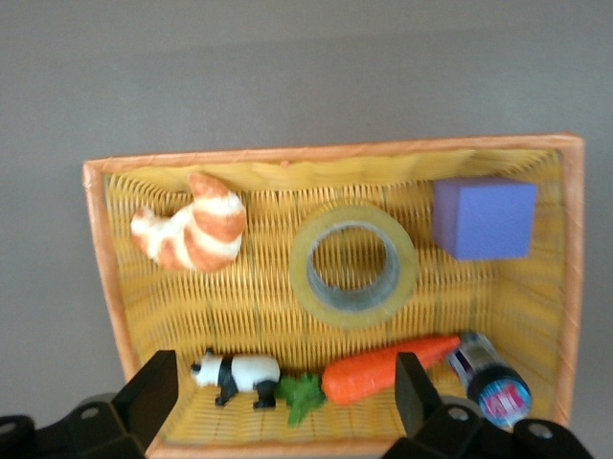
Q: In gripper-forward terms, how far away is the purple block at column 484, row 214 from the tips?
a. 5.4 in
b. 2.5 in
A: a. 5.4 in
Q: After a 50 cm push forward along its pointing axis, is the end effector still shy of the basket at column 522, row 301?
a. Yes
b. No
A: b. No
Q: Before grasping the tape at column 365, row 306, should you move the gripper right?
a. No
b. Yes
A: b. Yes
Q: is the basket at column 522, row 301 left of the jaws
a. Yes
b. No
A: b. No
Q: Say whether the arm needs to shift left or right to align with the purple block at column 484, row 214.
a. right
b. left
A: a. right
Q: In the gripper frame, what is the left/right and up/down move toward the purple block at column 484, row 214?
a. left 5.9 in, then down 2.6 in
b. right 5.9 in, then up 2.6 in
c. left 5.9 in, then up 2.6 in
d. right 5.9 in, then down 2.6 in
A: b. right 5.9 in, then up 2.6 in
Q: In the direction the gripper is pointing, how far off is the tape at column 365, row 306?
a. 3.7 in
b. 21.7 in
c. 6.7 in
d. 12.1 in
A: c. 6.7 in
